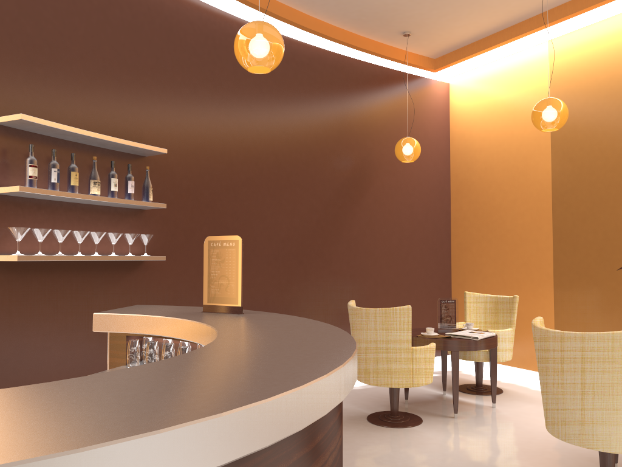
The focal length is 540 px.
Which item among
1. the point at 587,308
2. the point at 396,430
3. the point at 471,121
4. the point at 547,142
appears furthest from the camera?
the point at 471,121

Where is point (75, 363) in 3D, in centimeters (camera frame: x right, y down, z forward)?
(-171, 94, 391)

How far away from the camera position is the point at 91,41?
409cm

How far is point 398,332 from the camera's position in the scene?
4.32 metres

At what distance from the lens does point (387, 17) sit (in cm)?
585

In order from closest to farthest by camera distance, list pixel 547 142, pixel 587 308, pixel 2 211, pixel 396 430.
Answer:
pixel 2 211 < pixel 396 430 < pixel 587 308 < pixel 547 142

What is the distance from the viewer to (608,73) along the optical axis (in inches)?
219

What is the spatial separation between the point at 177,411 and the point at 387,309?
3.42m

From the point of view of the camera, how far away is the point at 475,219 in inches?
274

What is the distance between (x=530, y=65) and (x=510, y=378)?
3664mm

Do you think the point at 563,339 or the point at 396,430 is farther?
the point at 396,430

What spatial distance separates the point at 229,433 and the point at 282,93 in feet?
16.8

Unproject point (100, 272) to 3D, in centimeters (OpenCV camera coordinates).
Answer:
(-161, 30, 411)

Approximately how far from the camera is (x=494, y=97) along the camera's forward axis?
6773 millimetres

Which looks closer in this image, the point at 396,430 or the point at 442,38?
the point at 396,430

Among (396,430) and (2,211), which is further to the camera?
(396,430)

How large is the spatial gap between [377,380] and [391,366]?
0.56 feet

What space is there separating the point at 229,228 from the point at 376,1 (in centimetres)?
274

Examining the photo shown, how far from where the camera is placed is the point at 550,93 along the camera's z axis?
240 inches

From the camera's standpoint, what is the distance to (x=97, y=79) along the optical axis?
13.5 ft

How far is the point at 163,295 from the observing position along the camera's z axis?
4.62 meters

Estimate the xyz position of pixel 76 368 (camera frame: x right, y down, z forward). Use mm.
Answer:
(-1703, 979, 3918)

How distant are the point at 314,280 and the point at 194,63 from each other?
2.58 metres
